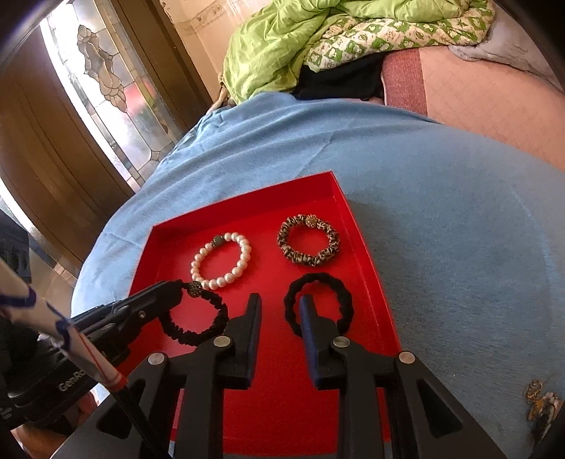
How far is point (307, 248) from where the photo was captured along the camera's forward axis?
0.666 feet

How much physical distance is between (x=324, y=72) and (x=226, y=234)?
19.44 inches

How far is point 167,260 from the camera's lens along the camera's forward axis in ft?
0.818

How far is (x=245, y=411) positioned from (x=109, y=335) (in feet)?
0.365

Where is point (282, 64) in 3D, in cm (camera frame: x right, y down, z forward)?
(0.9, -46.1, 41.6)

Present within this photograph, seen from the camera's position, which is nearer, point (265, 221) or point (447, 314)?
point (447, 314)

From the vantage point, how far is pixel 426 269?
0.155 metres

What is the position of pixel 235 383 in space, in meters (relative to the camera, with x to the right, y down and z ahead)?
(-0.016, 0.051, 0.066)

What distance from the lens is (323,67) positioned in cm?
40.1

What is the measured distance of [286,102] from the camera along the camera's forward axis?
1.491ft

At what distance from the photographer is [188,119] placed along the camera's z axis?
0.865 meters

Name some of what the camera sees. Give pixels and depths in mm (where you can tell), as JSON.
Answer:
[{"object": "ruffled black band", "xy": [198, 320]}, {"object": "glossy pearl bracelet", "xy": [220, 261]}, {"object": "plain black scrunchie", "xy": [318, 305]}, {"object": "leopard-print scrunchie", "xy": [308, 245], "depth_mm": 204}, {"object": "shallow red cardboard tray", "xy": [355, 259], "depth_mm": 180}]

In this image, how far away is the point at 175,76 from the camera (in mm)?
710

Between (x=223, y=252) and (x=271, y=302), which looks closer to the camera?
(x=271, y=302)

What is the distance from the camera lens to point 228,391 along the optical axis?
13.9cm

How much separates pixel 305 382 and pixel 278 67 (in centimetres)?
62.1

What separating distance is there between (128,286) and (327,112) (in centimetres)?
46.8

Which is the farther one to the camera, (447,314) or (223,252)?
(223,252)
